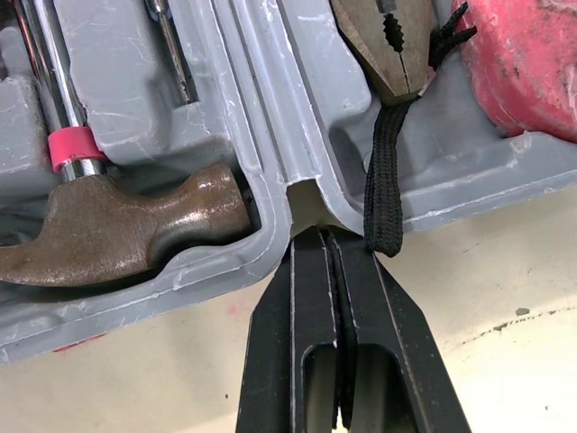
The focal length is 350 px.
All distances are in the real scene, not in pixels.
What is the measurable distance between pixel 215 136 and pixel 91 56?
3.6 cm

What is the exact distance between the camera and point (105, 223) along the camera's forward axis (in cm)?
8.3

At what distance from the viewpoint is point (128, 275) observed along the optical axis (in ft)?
0.277

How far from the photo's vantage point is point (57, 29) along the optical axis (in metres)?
0.089

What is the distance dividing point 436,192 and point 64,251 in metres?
0.091

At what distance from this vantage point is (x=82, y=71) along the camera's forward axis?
8.6 centimetres

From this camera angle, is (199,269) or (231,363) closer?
(199,269)

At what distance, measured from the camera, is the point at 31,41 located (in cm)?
8.8

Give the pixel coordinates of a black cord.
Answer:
(383,180)

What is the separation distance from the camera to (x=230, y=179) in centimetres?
8.5

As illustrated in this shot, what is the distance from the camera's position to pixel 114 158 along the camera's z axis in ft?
0.291

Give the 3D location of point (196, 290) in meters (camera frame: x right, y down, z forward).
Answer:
(-0.022, 0.016, 0.081)

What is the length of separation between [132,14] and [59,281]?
0.069 m

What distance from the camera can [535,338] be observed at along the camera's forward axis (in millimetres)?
102

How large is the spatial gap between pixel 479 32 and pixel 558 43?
0.019m

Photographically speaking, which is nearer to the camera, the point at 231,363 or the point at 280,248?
the point at 280,248

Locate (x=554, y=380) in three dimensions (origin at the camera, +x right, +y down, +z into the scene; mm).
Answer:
(77, 47, 101)
